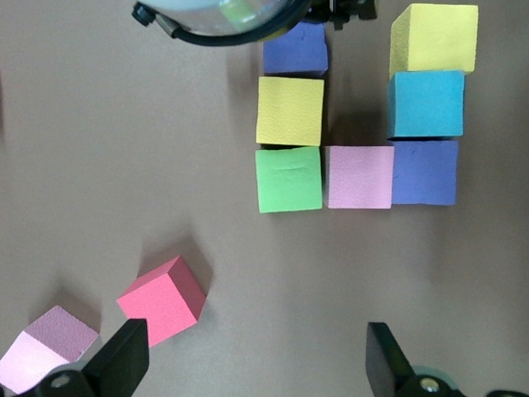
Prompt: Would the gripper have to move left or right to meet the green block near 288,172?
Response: right

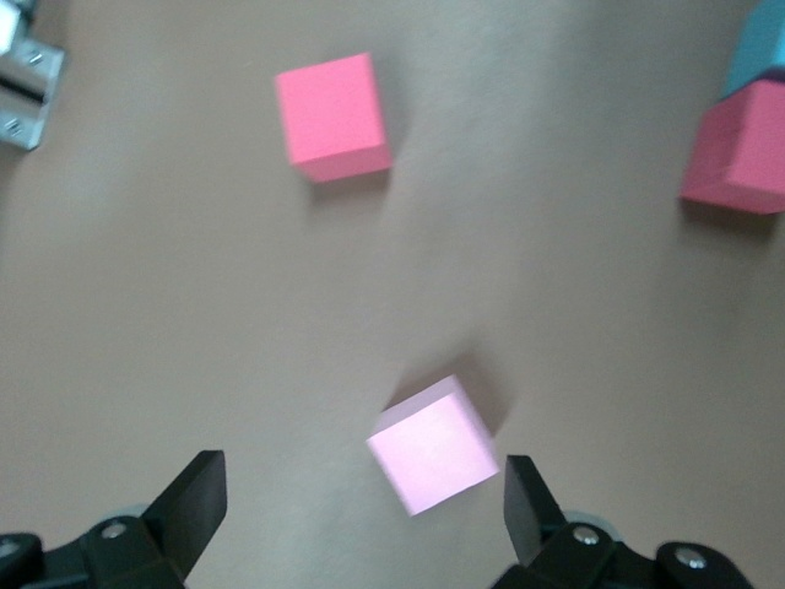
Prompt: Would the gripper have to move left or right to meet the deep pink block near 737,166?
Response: right

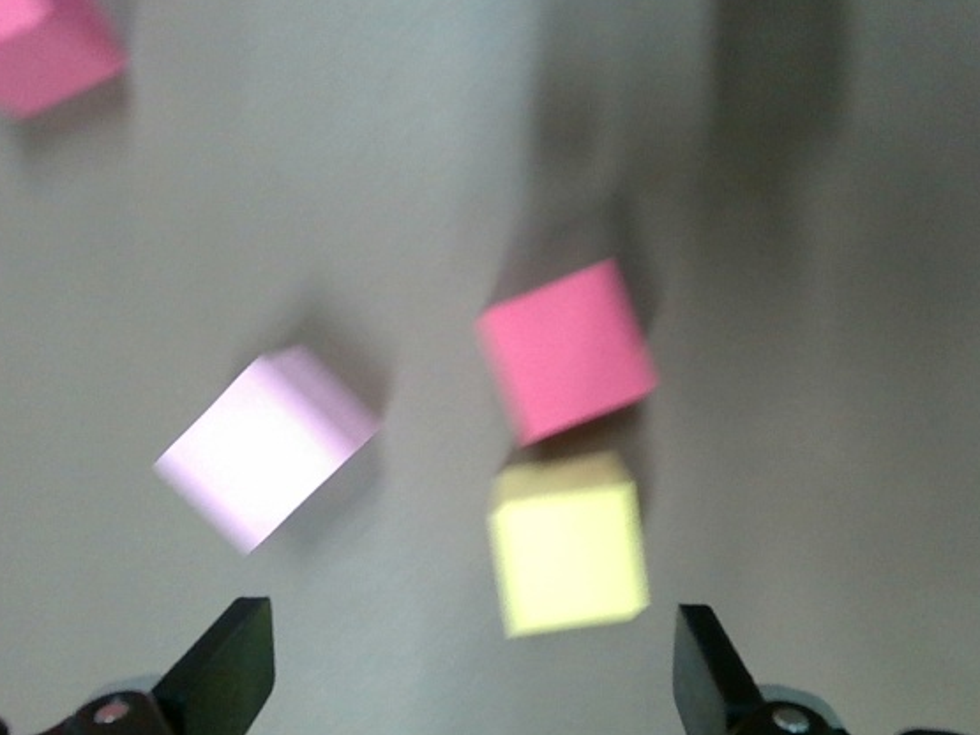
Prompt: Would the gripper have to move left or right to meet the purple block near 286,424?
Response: left

